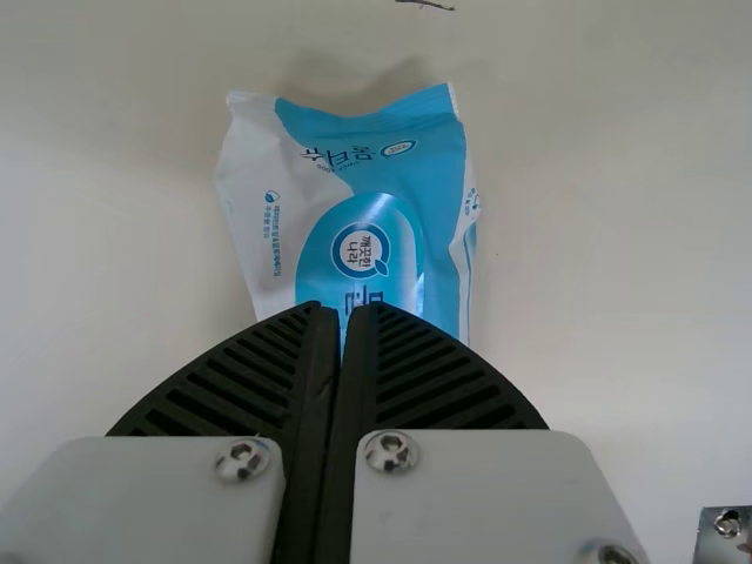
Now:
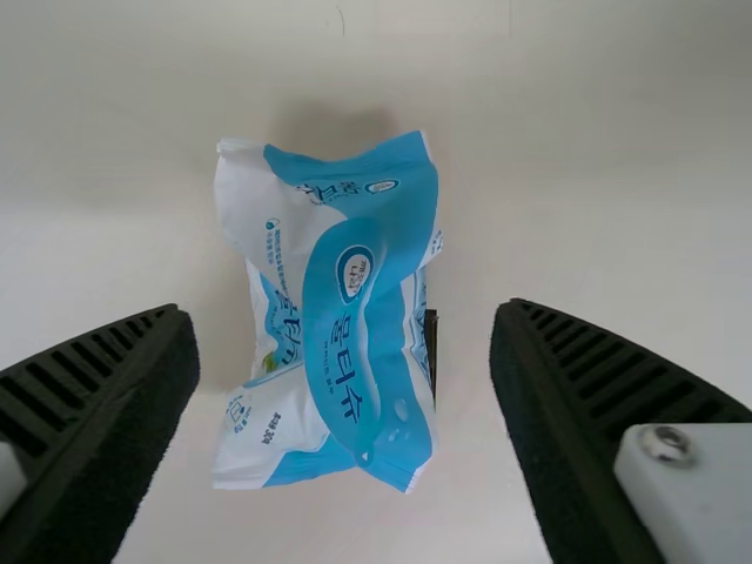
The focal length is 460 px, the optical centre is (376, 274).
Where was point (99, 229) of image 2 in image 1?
[87, 58]
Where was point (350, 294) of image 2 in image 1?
moved
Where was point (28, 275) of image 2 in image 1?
[21, 111]
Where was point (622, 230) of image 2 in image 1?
[694, 55]
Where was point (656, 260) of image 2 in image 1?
[735, 93]
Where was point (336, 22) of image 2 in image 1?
out of view
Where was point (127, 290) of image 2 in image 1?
[124, 129]
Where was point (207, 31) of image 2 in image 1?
out of view
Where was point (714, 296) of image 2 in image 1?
out of view
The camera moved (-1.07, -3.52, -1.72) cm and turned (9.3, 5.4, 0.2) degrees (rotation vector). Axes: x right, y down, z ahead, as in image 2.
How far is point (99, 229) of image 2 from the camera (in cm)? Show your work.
Match in image 1: (87, 58)
Lens distortion: small
With the camera's turn undone = (87, 58) rotated by (-9.3, -5.4, -0.2) degrees = (43, 134)
Shift in y = 134 - 229 = -95 px
Pixels from centre = 134 - 274 = -140 px
Depth = (focal length * move down - pixels from centre * move ahead) / shift = (460 * (-3.52) - (-140) * (-1.72)) / (-95) = (-1619.2 - 240.8) / (-95) = -1860 / (-95) = 19.6 cm
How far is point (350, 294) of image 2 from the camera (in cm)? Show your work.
Match in image 1: it moved, so can't triangulate
Estimated depth ≈ 12.8 cm
